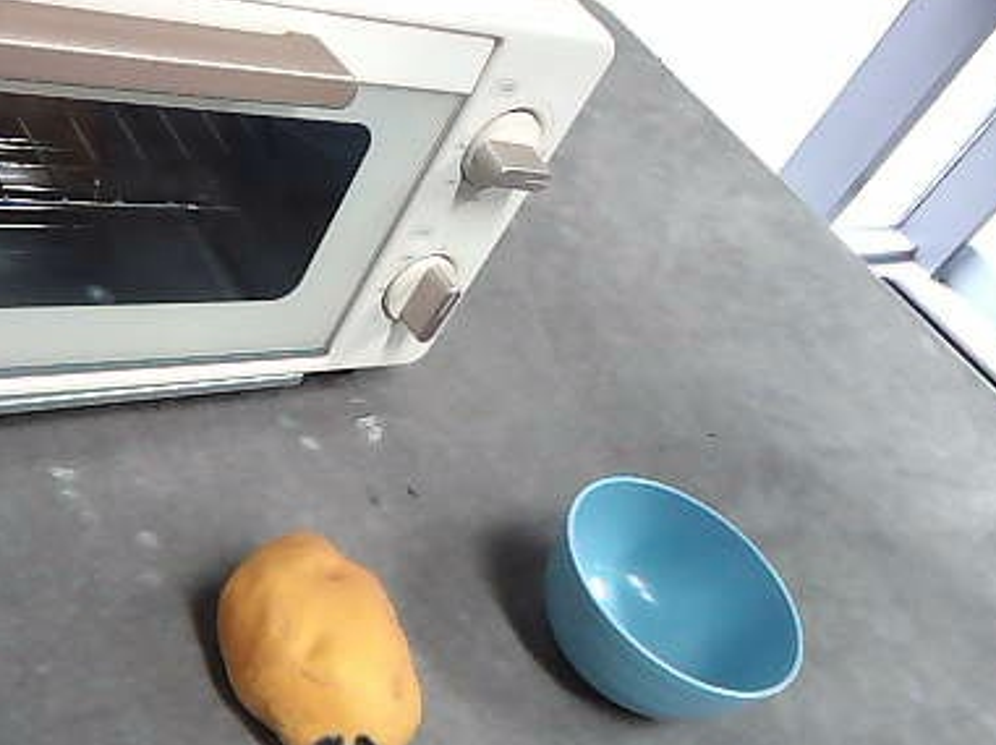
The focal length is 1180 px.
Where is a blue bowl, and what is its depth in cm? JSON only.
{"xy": [670, 612], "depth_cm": 57.1}
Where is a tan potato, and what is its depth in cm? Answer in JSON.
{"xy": [315, 652], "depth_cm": 42.1}
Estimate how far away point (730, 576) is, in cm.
56.1
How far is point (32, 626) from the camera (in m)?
0.432
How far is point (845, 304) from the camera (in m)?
0.936
